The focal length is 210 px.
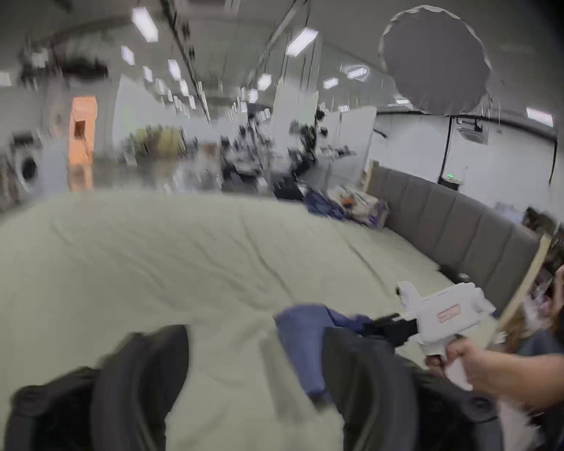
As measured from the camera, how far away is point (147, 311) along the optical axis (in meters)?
0.271

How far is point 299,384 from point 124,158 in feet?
23.089

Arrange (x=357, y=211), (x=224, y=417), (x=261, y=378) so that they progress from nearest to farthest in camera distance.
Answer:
(x=224, y=417) < (x=261, y=378) < (x=357, y=211)

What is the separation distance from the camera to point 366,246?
0.802 meters

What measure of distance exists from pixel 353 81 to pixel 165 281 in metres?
9.178

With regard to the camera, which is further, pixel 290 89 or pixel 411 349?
pixel 290 89

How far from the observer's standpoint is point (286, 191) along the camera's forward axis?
2790 mm

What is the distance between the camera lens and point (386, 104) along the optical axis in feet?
22.527

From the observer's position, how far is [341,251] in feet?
2.292

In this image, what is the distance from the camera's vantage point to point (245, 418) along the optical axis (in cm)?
16.6

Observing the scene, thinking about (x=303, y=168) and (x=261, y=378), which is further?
(x=303, y=168)

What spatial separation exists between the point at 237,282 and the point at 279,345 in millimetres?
171

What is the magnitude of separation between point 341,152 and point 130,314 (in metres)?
2.945

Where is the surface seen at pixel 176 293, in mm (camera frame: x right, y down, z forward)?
(-194, 126, 334)

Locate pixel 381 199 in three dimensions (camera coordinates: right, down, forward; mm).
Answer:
(630, -171, 1219)

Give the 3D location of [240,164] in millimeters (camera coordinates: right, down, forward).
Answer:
(-870, -1330, 4243)

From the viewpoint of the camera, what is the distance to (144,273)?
1.161ft

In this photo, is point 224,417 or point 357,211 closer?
point 224,417

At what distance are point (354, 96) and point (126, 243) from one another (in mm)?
8962

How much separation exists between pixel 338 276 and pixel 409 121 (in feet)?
30.144

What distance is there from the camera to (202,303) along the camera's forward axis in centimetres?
33.1

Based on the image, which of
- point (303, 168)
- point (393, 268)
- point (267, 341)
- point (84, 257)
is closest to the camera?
point (267, 341)

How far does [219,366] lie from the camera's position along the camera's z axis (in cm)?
22.6
